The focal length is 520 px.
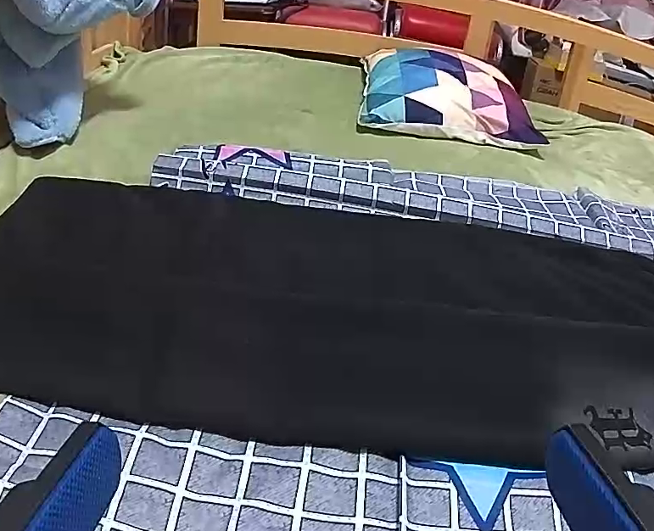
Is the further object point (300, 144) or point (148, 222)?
point (300, 144)

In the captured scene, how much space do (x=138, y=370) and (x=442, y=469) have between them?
260 millimetres

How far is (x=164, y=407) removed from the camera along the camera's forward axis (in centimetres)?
39.0

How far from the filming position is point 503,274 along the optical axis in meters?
0.596

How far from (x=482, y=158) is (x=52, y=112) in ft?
2.449

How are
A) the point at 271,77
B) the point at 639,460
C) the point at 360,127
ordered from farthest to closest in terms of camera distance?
the point at 271,77
the point at 360,127
the point at 639,460

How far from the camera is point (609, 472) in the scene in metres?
0.088

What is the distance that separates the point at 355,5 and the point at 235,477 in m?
1.980

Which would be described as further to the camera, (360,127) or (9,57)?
(360,127)

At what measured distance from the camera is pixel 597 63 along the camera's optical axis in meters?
1.729

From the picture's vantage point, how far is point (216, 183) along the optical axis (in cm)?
67.7

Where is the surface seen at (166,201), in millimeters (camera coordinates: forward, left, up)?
(632, 200, 81)

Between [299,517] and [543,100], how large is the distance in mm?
1320

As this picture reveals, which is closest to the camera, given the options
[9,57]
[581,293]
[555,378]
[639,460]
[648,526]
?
[648,526]

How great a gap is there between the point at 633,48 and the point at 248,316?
122.5 centimetres

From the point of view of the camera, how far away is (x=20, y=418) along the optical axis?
0.361 metres

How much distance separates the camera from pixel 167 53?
116.7cm

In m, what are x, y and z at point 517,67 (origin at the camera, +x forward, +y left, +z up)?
(1.940, -0.773, 0.815)

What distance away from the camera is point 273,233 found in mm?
607

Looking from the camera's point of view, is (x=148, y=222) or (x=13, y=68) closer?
(x=148, y=222)

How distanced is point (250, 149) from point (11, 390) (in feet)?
1.688

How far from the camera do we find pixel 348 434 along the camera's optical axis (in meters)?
0.390

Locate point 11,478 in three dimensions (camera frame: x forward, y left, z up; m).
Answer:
(0.313, 0.234, -0.155)
